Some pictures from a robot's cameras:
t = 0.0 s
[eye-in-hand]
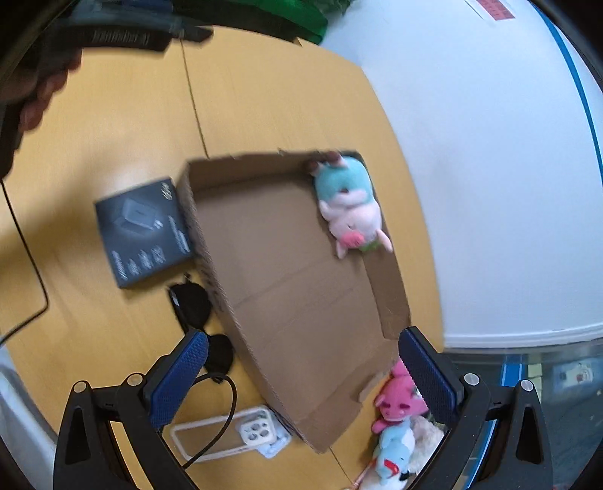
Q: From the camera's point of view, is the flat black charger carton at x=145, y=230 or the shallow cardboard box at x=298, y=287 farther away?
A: the shallow cardboard box
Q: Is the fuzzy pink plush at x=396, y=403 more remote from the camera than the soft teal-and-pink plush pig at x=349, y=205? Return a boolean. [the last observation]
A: true
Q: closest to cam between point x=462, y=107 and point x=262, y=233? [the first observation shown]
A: point x=262, y=233
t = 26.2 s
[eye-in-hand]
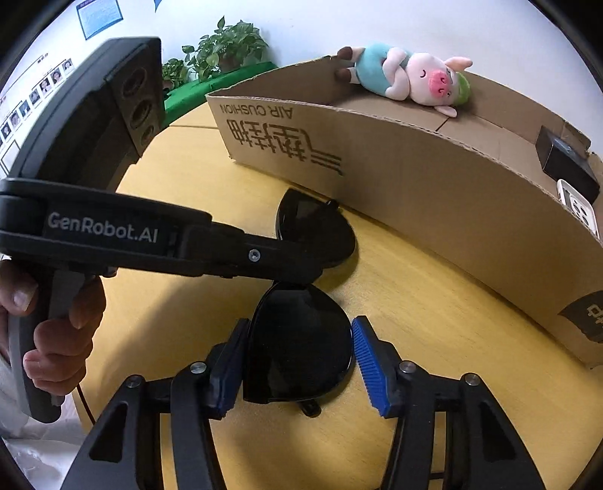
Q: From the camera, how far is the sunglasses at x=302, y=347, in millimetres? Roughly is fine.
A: 104 millimetres
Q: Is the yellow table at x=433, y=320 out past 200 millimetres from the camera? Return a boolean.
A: false
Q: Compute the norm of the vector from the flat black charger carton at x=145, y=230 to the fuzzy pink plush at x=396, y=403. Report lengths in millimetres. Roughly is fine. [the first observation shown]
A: 612 millimetres
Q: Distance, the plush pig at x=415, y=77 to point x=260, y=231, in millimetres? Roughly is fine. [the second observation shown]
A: 302 millimetres
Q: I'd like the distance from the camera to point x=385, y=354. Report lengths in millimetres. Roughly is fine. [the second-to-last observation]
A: 473 millimetres
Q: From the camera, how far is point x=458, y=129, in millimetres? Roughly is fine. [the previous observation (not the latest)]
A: 594 millimetres
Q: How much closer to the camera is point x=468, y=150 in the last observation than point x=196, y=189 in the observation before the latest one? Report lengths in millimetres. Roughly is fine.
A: 214 millimetres
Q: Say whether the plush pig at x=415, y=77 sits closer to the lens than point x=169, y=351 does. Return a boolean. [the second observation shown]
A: false
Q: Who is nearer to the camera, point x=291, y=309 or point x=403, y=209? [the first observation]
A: point x=291, y=309
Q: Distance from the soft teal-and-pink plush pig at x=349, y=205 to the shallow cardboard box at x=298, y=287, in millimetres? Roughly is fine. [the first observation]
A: 161 millimetres
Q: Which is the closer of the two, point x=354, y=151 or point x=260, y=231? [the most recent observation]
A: point x=354, y=151
